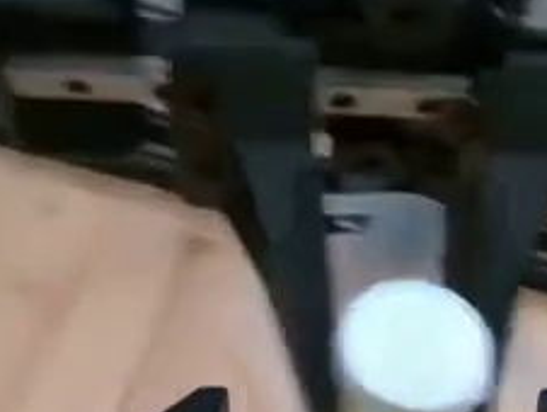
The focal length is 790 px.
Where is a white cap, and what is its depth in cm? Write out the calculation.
Position in the image: (412, 338)
Edge pixels: (339, 322), (493, 374)
Span in the image = √((493 - 339)² + (374 - 322)²) = 163 px
Physical span ≈ 2.8 cm
Distance from the camera = focal length · physical span / span in the image = 790 · 2.8 / 163 = 13.6 cm
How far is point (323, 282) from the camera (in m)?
0.152
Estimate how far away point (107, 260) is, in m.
0.517
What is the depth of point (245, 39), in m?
0.156
